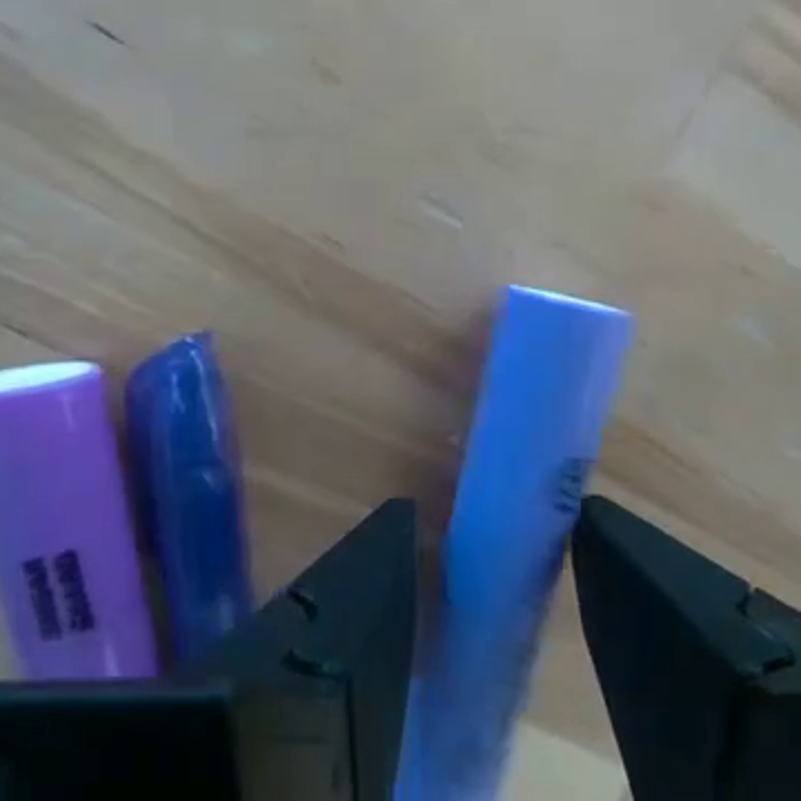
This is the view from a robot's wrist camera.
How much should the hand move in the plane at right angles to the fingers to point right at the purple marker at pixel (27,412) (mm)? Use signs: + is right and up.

-60, +24

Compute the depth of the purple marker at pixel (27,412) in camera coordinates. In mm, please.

87

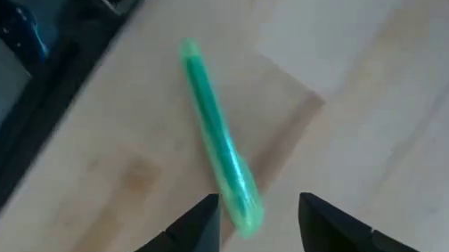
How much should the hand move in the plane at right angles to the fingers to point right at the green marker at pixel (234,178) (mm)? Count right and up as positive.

-11, +0

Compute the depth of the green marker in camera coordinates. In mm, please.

130

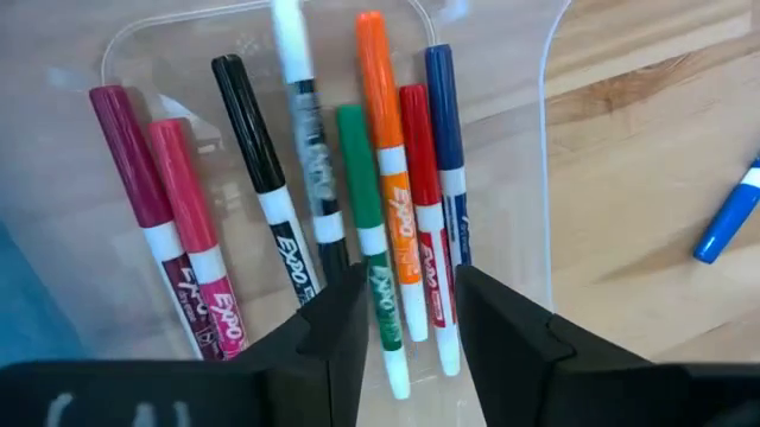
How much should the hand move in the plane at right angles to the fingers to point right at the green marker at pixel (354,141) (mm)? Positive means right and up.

-21, +33

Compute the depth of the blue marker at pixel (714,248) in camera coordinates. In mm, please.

212

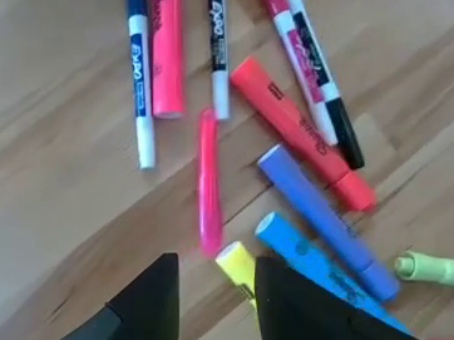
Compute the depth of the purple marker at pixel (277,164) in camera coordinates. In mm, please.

244

